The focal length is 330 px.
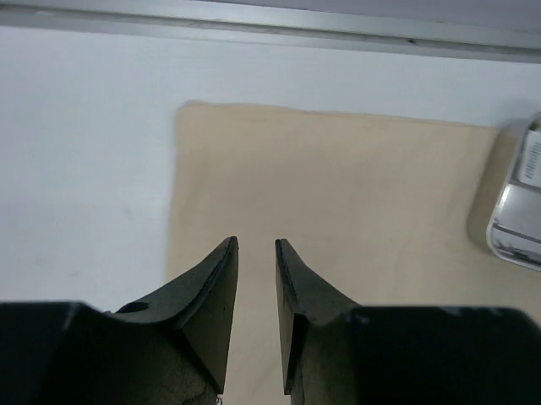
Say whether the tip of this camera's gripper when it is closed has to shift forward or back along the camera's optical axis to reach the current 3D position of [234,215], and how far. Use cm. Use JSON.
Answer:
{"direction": "forward", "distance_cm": 21.2}

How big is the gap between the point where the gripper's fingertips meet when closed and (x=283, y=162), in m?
0.22

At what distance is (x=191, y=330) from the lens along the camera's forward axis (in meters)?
0.07

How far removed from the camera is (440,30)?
0.38m

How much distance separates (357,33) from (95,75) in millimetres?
288

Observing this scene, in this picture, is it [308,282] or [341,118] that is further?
[341,118]

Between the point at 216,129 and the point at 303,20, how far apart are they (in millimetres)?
154

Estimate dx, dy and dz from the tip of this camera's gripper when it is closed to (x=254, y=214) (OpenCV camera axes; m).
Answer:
(-0.011, -0.008, 0.213)

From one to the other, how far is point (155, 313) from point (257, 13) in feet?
1.22

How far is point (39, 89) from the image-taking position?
344 mm

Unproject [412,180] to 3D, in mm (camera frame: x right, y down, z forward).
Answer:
(162, -28, 371)

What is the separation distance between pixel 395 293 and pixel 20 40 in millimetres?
486

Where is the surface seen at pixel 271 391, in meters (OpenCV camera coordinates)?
(0.003, 0.210, 0.375)

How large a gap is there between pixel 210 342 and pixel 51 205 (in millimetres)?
346

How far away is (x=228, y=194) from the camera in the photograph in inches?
14.17

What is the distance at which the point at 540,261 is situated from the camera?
37.3cm

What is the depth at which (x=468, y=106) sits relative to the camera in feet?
1.22

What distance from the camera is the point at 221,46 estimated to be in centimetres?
35.4

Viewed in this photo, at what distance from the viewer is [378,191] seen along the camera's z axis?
0.37 meters

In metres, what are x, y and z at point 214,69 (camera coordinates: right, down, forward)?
(-0.058, -0.147, 0.354)

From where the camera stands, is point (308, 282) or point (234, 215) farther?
point (234, 215)

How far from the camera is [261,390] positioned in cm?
37.4

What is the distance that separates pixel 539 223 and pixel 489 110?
0.463 ft

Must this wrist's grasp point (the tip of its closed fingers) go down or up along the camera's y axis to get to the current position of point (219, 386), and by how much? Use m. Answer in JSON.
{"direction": "down", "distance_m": 0.038}

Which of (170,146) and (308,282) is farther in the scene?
(170,146)
